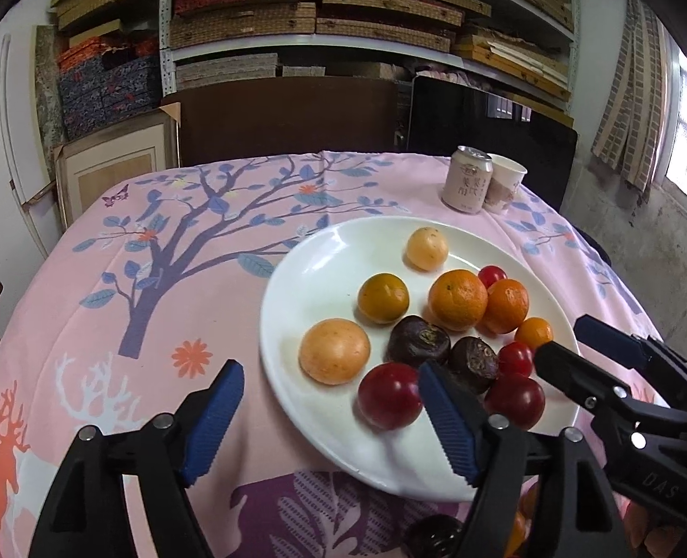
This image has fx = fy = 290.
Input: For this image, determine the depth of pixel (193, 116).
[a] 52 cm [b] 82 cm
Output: [b] 82 cm
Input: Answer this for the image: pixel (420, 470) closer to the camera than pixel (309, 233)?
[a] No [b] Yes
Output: [b] Yes
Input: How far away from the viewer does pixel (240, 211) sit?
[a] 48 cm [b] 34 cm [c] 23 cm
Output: [b] 34 cm
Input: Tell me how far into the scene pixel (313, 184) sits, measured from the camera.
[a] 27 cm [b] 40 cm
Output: [b] 40 cm
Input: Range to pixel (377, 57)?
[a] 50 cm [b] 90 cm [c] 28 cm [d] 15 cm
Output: [b] 90 cm
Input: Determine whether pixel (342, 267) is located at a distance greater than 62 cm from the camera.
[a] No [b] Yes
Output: [a] No
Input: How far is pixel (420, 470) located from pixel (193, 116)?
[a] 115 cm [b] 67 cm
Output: [a] 115 cm
